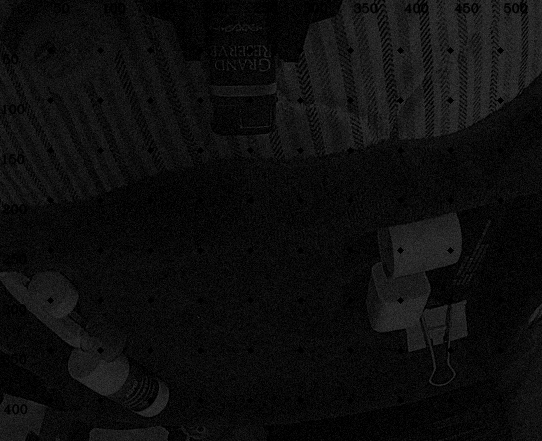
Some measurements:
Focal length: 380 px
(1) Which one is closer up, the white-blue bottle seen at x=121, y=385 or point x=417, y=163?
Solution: point x=417, y=163
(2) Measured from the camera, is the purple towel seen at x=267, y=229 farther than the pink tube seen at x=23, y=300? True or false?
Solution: false
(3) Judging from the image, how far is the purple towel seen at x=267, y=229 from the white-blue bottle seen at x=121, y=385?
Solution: 0.184 meters
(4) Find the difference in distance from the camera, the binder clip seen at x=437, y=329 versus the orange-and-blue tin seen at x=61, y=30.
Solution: 0.126 meters
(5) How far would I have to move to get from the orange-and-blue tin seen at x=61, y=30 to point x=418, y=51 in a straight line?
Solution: 0.123 meters
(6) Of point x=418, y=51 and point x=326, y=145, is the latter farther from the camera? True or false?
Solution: true
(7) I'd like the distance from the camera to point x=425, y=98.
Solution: 0.134 meters
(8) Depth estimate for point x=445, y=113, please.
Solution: 0.139 meters
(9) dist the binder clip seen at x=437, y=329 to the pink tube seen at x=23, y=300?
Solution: 0.252 meters
